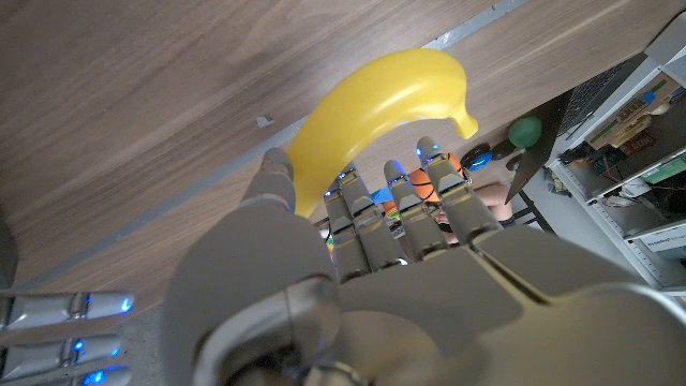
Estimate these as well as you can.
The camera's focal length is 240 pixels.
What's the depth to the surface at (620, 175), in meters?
1.665 m.
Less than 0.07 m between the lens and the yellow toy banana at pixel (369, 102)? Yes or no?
No.
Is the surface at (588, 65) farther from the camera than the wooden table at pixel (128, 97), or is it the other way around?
The surface at (588, 65).
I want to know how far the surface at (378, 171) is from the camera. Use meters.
0.449 m.
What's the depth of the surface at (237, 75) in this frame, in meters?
0.212 m.
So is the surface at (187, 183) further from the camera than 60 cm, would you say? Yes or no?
No.
